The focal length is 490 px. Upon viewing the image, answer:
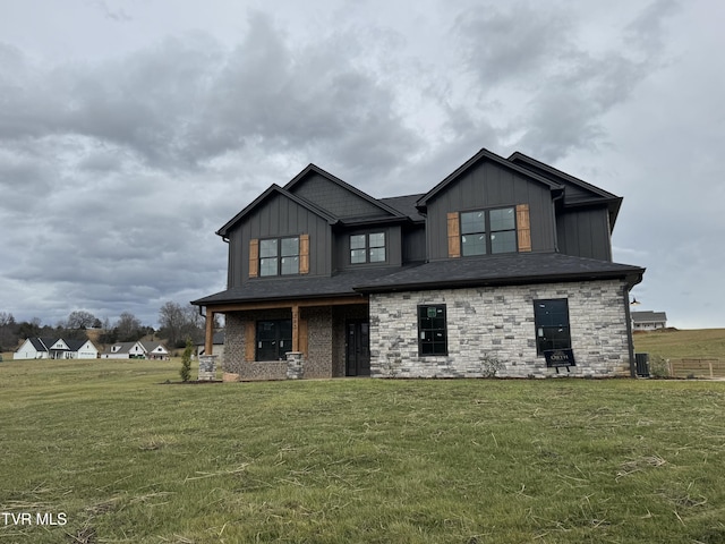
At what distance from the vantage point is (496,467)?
5105 millimetres

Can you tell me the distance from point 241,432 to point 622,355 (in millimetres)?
10620

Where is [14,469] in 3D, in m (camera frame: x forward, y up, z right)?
(6.12, -2.47, -4.35)

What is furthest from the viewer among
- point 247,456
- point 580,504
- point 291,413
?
point 291,413

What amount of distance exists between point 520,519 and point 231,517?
2282 millimetres

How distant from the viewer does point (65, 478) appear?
218 inches

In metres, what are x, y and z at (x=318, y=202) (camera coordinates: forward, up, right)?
(20.94, 2.97, -1.86)

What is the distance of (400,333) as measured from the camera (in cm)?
1538

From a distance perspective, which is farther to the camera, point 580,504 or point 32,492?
point 32,492

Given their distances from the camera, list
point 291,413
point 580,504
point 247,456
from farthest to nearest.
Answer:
point 291,413 → point 247,456 → point 580,504

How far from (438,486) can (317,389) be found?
25.4 ft

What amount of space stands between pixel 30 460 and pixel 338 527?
17.0 feet

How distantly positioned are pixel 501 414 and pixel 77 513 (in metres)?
6.03

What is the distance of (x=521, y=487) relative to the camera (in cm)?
447

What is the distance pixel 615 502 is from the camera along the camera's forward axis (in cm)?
399

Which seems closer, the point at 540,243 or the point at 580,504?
the point at 580,504

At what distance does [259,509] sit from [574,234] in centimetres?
1649

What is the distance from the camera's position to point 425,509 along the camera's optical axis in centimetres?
397

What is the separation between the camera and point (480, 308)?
1460cm

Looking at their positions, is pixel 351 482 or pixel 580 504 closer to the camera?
pixel 580 504

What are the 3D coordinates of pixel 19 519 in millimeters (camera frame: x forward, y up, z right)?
(4312, -2174, -3010)

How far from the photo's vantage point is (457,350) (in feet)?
48.1

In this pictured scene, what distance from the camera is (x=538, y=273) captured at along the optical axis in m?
13.8
